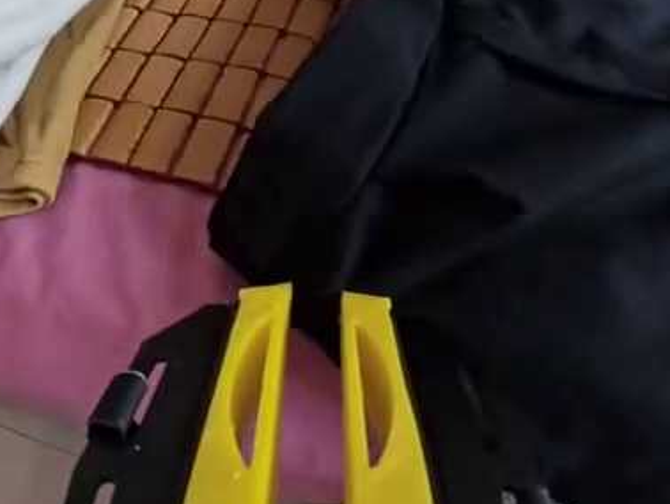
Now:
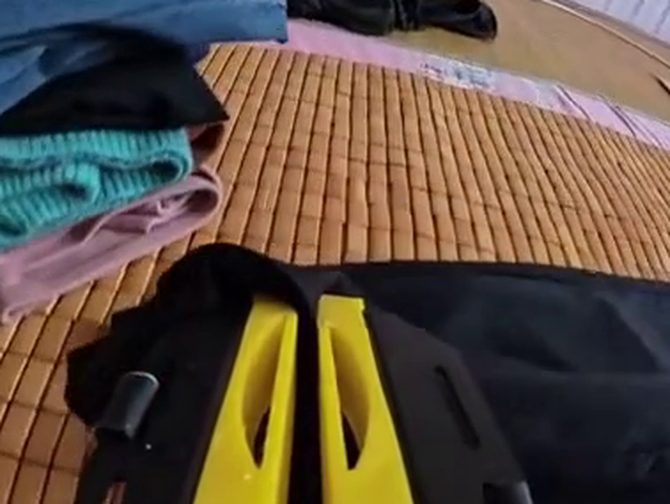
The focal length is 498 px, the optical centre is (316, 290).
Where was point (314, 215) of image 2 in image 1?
out of view
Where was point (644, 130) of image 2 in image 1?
out of view
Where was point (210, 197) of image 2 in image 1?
out of view
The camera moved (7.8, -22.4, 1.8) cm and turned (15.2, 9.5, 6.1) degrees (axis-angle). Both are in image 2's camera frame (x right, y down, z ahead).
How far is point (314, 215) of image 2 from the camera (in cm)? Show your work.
Same point in image 1: out of view, so can't triangulate
Estimated depth ≈ 49.3 cm
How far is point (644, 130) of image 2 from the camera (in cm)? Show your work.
Same point in image 1: out of view, so can't triangulate
Estimated depth ≈ 83.2 cm
